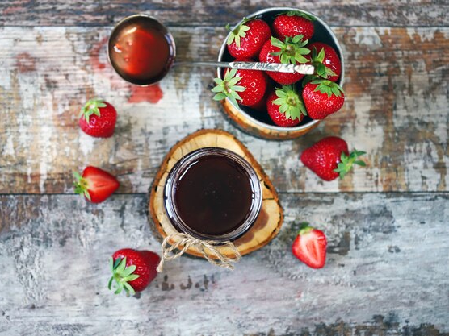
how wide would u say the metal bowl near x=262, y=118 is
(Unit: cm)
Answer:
10.5 cm
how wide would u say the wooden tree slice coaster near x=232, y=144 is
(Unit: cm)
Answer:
11.0 cm
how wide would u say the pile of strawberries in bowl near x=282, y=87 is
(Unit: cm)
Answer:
9.8 cm
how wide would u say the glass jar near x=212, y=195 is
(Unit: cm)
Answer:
7.5 cm
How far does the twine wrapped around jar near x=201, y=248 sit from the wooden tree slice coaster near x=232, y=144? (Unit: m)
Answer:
0.092 m
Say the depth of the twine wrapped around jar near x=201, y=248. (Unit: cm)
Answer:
59.5 cm
